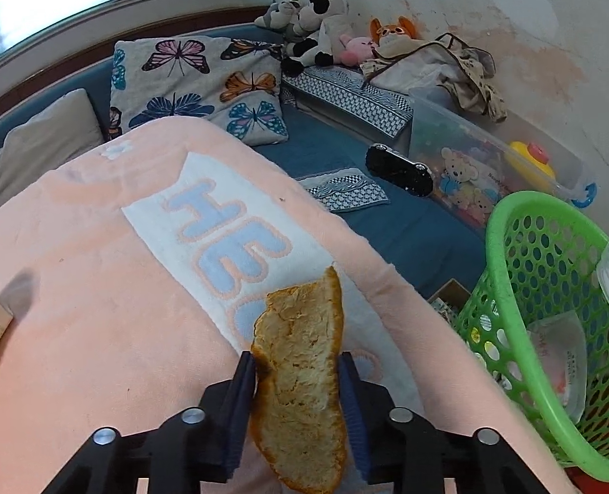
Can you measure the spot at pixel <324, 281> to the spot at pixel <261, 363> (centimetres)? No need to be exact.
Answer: about 5 centimeters
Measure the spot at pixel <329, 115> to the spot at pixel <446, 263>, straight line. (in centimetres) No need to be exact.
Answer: about 66 centimeters
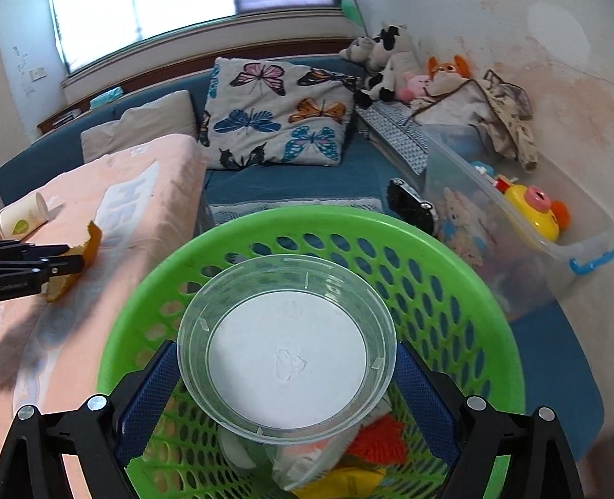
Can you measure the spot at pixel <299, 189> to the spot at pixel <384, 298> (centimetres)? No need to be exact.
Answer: about 66 centimeters
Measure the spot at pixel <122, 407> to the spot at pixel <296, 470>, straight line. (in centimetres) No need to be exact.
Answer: about 17 centimeters
